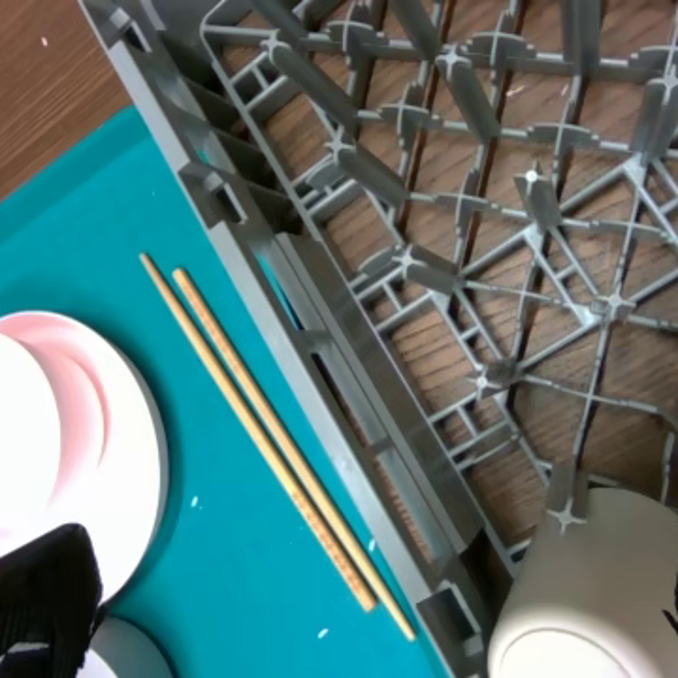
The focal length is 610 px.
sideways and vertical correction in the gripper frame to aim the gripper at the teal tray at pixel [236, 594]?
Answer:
left by 8.6 cm, down by 20.8 cm
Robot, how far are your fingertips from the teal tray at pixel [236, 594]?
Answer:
29.0 cm
